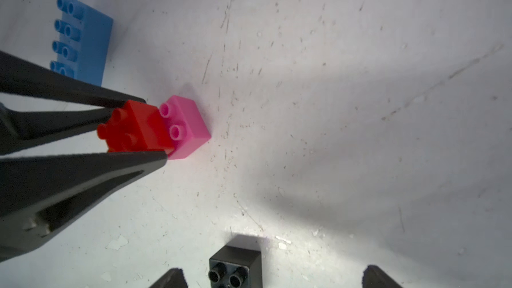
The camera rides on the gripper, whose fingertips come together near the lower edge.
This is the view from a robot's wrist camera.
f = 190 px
fingertip centering move for the light-blue brick seen at (86, 41) - 15.5cm left / 10.4cm up
distance camera to the pink brick seen at (187, 128) - 12.8cm
gripper-frame offset to the black brick seen at (235, 282) - 2.4cm left / 3.1cm down / 1.9cm forward
fingertip centering move for the pink brick seen at (187, 128) - 5.7cm left / 5.3cm up
tool tip to the light-blue brick seen at (86, 41) along axis - 12.3cm
